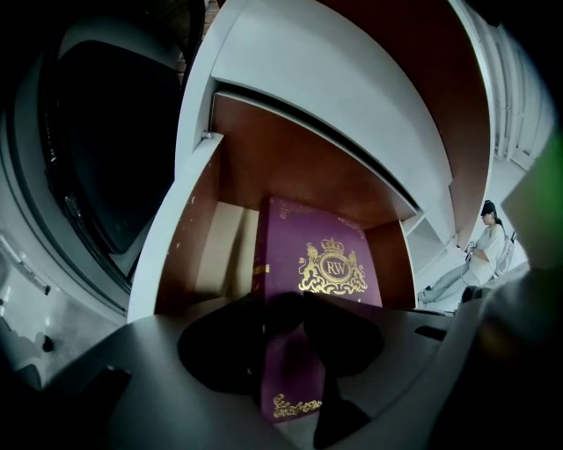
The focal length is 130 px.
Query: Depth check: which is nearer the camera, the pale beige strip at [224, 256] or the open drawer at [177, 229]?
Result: The open drawer.
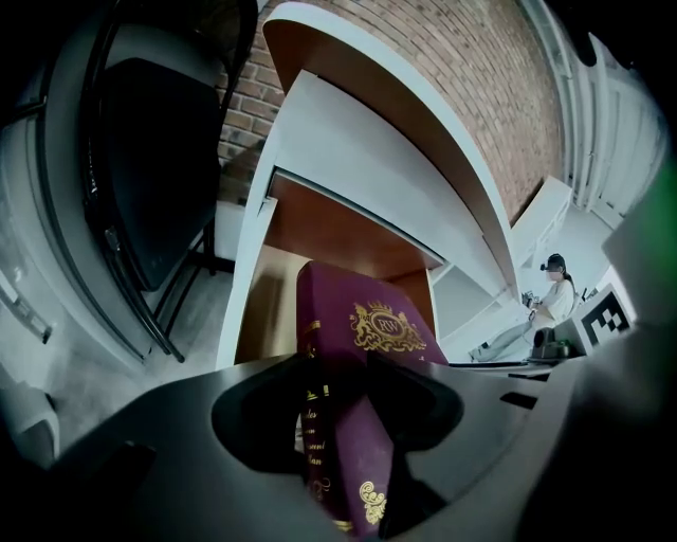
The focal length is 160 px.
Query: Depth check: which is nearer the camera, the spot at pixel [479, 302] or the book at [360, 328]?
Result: The book at [360, 328].
